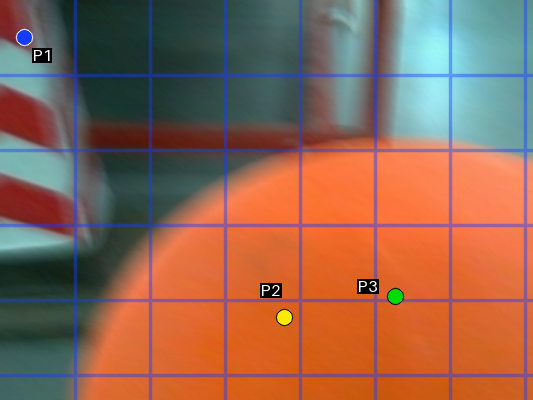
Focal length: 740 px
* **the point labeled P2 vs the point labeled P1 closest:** the point labeled P2
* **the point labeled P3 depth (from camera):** 7.1 cm
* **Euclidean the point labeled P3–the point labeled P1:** 95.5 cm
